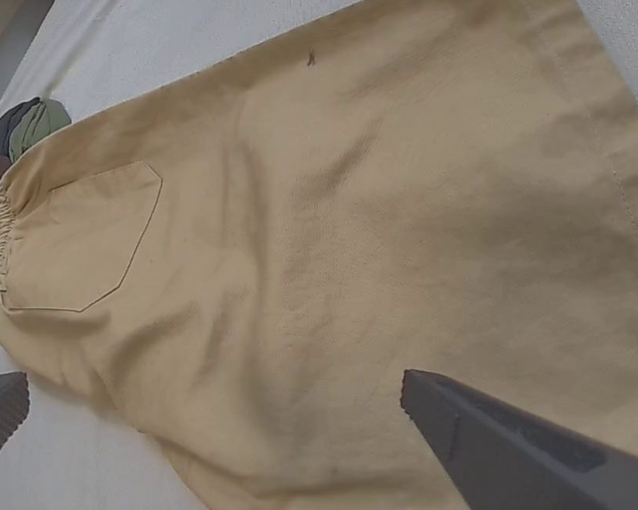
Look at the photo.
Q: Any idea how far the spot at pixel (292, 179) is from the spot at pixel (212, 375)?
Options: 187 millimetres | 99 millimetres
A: 99 millimetres
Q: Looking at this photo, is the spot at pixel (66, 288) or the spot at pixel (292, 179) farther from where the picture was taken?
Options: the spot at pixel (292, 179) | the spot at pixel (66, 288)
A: the spot at pixel (66, 288)
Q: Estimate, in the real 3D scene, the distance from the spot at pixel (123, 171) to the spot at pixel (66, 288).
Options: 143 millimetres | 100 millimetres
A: 100 millimetres
